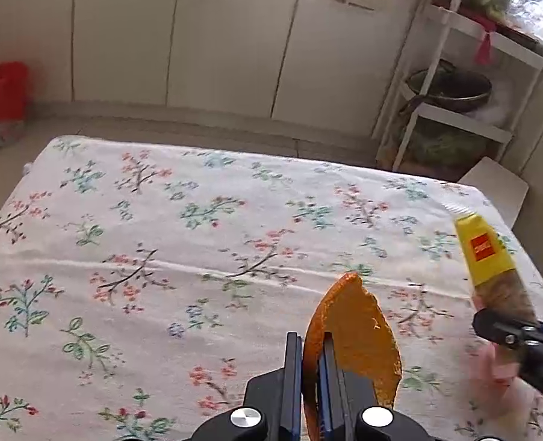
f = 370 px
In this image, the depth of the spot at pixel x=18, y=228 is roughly 9.1 inches.
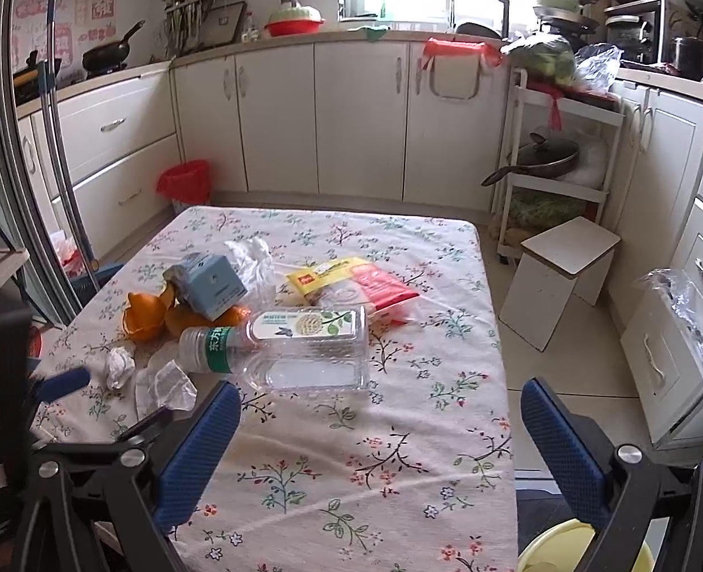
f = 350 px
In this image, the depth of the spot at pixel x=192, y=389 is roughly 9.3 inches.
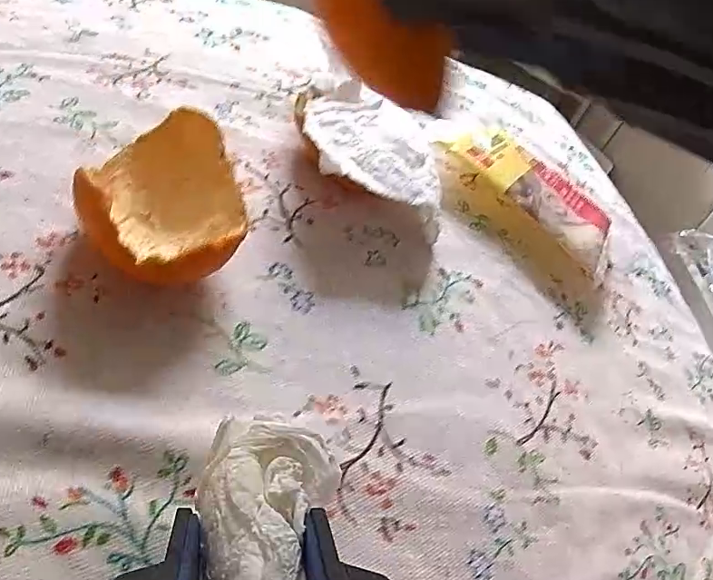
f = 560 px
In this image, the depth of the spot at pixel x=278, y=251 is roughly 8.1 inches.
